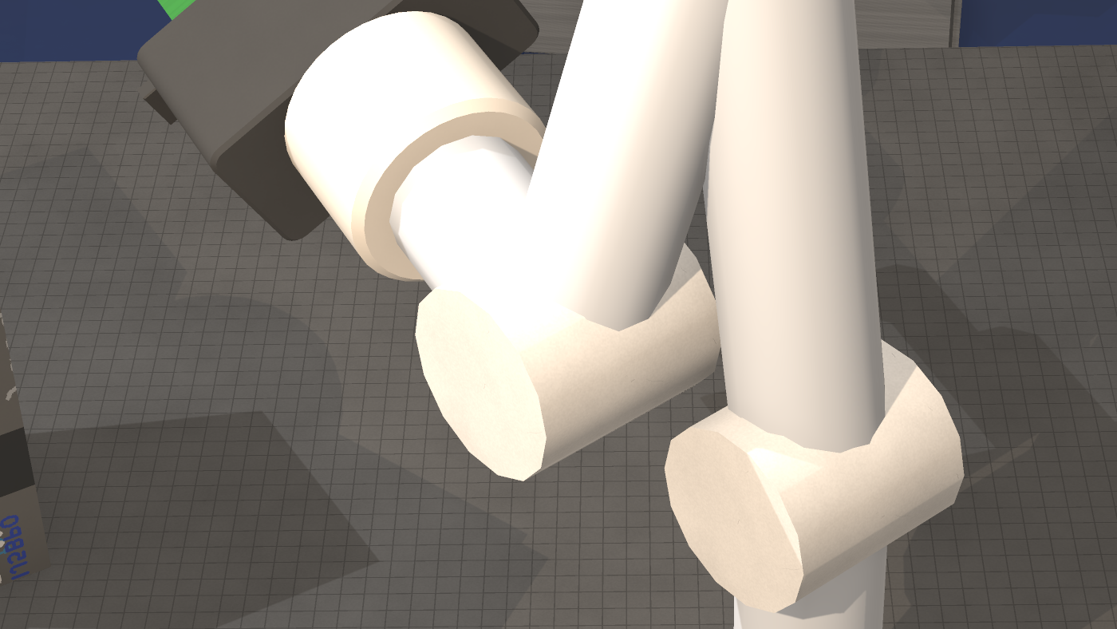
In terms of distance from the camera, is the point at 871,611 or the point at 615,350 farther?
the point at 871,611

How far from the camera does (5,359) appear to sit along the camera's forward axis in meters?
0.970

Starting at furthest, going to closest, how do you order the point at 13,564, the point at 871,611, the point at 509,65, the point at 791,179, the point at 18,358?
the point at 509,65 → the point at 18,358 → the point at 13,564 → the point at 871,611 → the point at 791,179

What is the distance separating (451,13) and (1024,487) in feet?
1.072

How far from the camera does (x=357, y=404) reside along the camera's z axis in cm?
110.5

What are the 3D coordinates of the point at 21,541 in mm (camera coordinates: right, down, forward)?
(-201, 85, 1019)

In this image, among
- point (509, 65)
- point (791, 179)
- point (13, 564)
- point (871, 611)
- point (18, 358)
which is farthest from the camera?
point (509, 65)

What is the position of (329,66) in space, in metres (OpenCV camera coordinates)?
(-0.071, -0.076, 0.841)

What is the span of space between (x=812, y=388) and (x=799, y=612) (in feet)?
0.272

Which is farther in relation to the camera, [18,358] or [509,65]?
[509,65]

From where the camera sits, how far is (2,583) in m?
1.025

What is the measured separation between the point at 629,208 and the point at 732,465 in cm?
9.0

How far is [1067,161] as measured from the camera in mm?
1226

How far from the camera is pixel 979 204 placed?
120.1 centimetres

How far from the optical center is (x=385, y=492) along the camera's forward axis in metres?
1.062

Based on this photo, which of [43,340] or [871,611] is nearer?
[871,611]

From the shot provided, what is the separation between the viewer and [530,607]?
1008 mm

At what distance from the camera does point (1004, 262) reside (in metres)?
1.168

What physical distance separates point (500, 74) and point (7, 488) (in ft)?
0.910

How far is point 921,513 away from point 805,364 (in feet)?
0.238

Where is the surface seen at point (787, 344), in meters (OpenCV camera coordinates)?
(0.065, 0.008, 0.770)

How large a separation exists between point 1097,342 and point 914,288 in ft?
0.266

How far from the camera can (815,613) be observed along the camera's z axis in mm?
824
